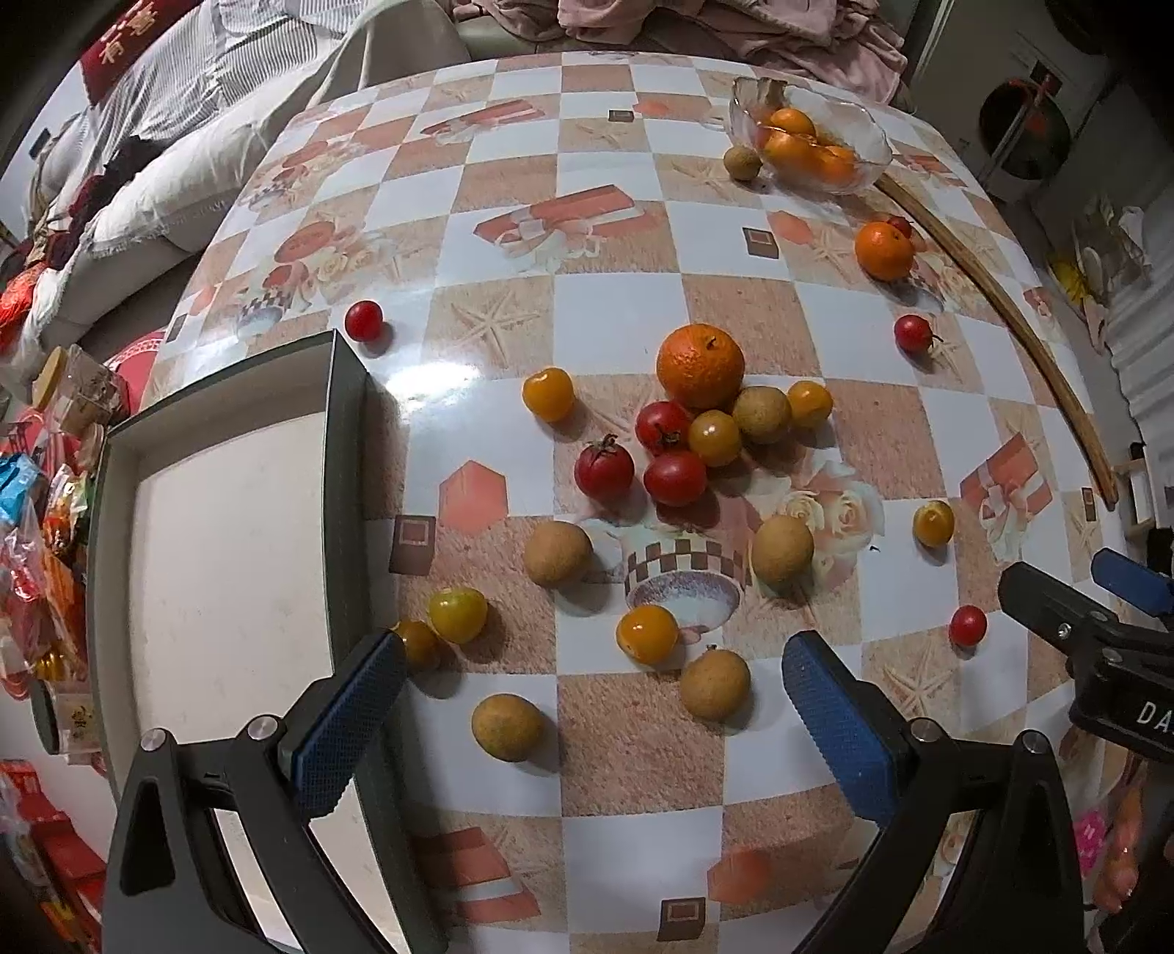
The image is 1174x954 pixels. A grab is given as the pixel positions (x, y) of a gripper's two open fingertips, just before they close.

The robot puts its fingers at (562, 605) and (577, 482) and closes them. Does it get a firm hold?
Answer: No

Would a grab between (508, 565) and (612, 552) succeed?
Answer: Yes

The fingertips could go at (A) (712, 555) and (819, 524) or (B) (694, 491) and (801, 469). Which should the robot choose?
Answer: A

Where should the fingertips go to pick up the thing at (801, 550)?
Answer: [[751, 498], [791, 608]]

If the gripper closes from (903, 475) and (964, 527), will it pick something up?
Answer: No

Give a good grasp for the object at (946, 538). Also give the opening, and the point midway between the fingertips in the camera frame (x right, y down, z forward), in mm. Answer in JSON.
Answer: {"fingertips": [[914, 485], [936, 570]], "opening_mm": 43, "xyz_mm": [158, 13, 172]}

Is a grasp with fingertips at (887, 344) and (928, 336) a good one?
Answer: Yes

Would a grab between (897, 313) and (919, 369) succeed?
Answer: Yes

